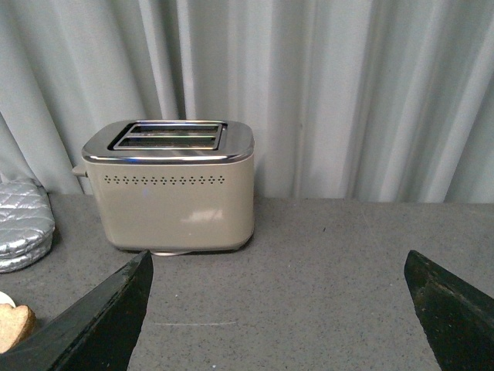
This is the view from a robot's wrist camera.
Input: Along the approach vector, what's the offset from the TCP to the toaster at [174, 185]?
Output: 29.7 cm.
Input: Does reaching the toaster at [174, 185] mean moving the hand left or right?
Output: Left.
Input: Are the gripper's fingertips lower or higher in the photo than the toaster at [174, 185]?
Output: Lower.
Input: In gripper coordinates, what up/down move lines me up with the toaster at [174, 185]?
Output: Down 14.1 cm.
